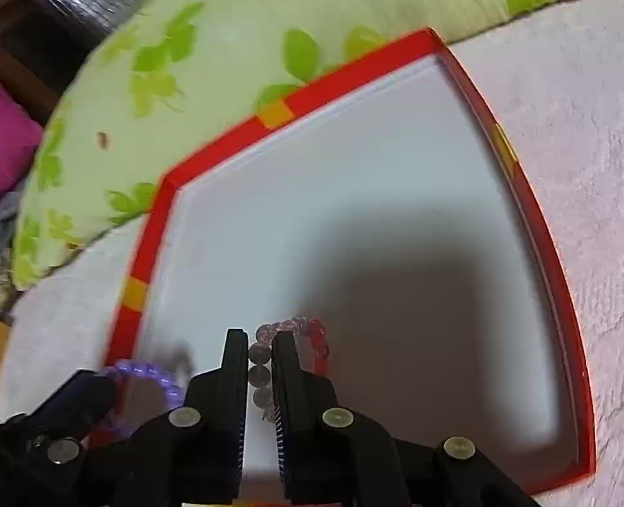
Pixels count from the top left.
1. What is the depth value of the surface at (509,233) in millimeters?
~164 mm
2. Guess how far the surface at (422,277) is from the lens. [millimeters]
~178 mm
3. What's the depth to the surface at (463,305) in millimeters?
~161 mm
